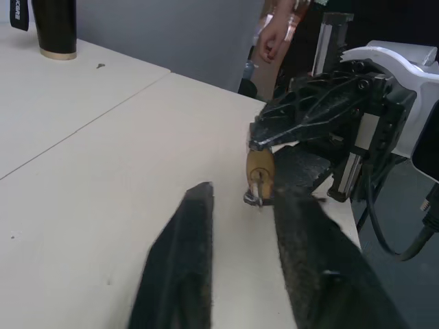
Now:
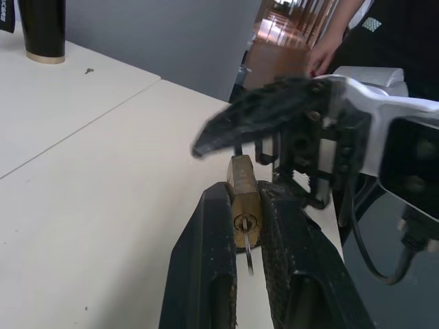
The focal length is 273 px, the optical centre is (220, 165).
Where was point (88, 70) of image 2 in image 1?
[99, 65]
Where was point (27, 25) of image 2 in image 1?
[40, 22]
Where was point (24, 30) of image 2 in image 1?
[37, 28]
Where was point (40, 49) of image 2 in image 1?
[52, 46]
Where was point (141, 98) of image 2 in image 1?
[152, 90]
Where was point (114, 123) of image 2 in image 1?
[126, 114]
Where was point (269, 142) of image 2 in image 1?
hidden
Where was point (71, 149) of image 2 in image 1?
[86, 138]
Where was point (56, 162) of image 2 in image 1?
[72, 150]
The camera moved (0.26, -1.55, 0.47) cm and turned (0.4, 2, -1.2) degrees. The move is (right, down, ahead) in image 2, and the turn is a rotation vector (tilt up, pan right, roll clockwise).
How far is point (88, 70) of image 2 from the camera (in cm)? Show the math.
In image 1: (99, 65)
Lens distortion: small
With the camera's turn undone = (99, 65) rotated by (-0.4, -2, 1.2) degrees = (90, 63)
Disparity in y = 63 - 70 = -7 px, too small to triangulate
Depth by eye ≈ 56.8 cm
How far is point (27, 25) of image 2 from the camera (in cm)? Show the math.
In image 1: (40, 22)
Lens distortion: small
With the camera's turn undone = (40, 22) rotated by (-0.4, -2, 1.2) degrees = (30, 17)
Disparity in y = 17 - 25 = -8 px, too small to triangulate
Depth by eye ≈ 50.5 cm
